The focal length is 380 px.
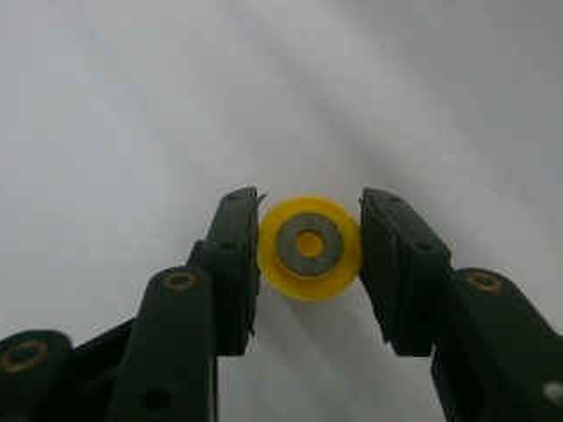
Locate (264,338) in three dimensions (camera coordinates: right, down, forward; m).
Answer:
(-0.006, 0.043, 0.127)

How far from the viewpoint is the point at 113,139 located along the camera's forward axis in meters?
0.142

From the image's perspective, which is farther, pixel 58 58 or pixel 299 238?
pixel 58 58

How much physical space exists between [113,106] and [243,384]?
111mm

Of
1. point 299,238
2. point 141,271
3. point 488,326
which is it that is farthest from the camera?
point 141,271

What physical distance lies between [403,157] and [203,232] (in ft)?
0.254

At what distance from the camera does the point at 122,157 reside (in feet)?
0.459

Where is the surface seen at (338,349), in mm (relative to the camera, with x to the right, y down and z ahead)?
(19, 46, 126)

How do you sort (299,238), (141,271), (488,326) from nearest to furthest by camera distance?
(488,326) → (299,238) → (141,271)

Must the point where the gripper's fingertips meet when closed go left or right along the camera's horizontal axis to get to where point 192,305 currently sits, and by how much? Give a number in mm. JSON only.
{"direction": "left", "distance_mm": 23}

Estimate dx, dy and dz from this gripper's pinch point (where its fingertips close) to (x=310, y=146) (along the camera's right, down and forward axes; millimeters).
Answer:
(3, -32, 29)

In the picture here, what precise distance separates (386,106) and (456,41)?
1.58 inches

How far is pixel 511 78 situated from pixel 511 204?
0.050 m

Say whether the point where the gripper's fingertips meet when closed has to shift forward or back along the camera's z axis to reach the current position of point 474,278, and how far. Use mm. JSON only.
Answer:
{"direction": "back", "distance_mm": 40}

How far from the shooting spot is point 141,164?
140 mm

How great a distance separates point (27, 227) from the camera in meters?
0.134

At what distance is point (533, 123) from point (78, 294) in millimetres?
175

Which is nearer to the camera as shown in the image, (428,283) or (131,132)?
(428,283)

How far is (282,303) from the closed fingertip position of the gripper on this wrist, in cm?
3.0

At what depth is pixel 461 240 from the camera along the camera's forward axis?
0.134 metres

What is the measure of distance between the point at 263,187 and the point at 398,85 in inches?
2.57

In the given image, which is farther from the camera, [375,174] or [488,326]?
[375,174]

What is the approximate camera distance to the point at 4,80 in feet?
0.481

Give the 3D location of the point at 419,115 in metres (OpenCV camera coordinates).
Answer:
(0.052, -0.036, 0.144)

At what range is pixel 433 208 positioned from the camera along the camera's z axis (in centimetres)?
13.6

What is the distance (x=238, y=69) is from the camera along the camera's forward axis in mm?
148

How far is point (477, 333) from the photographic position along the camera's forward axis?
0.058 meters
